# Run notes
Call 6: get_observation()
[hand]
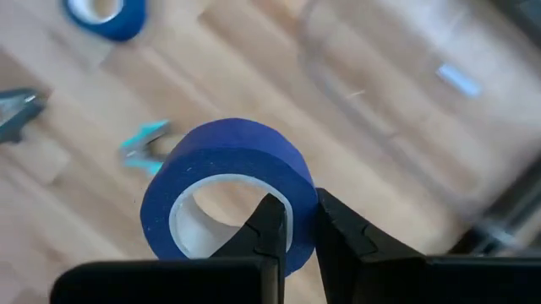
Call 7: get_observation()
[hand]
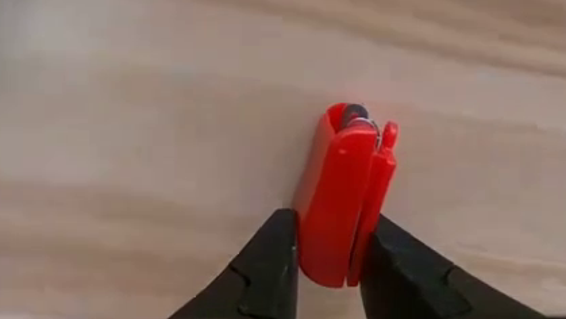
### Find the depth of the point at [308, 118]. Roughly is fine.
Approximately 102 mm.

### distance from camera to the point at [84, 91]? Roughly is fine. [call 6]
Approximately 256 mm.

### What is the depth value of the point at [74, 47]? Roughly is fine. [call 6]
Approximately 252 mm.

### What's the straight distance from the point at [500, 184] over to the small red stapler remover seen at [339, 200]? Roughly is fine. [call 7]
Approximately 44 mm.

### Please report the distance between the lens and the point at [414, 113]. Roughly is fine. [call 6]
Approximately 259 mm.

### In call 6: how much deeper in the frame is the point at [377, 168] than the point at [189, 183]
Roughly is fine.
Approximately 181 mm.

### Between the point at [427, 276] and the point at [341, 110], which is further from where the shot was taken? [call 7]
The point at [341, 110].

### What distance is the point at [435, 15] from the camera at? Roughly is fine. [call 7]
Approximately 90 mm.

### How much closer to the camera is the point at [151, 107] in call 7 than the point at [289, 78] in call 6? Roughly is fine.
152 mm.

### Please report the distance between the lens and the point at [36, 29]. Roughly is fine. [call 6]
Approximately 250 mm.

